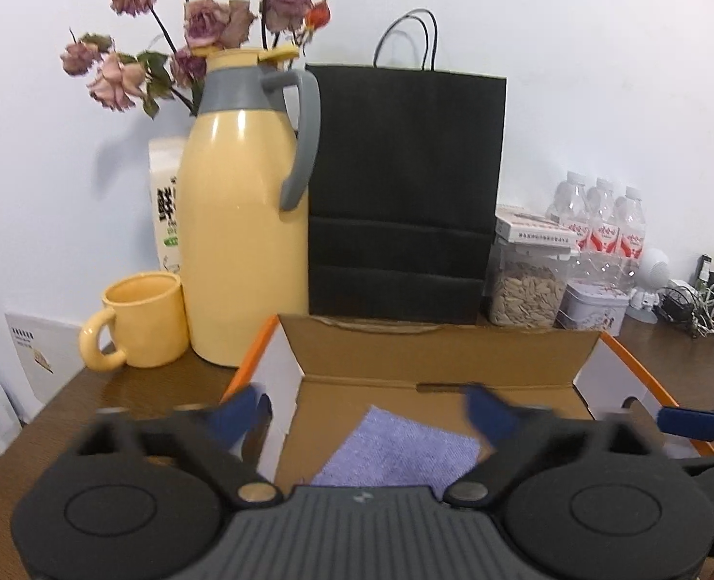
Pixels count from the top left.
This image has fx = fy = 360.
Camera distance of the lilac cloth at (400, 452)? Answer in a sentence. -> It's about 25.0 cm away.
distance camera the surface at (631, 440)
Answer in a sentence. -> Its depth is about 6.8 cm.
How far away from the viewer does the surface at (157, 200) sit? Tell me briefly. -> Roughly 37.2 cm from the viewpoint.
Along the viewing direction, how far away is the surface at (473, 380)? Answer in a sentence. -> The depth is 33.0 cm.
Less than 89 cm from the camera: is that where the surface at (403, 100) is? (Y/N) -> Y.
Check: the surface at (507, 30) nearer than 100 cm to camera? (Y/N) -> Y.
How far does the surface at (630, 250) lie from the point of view of this shot? Answer in a sentence. -> That's 47.1 cm.
what depth is the surface at (167, 384) at
Answer in a sentence. -> Its depth is about 31.4 cm.
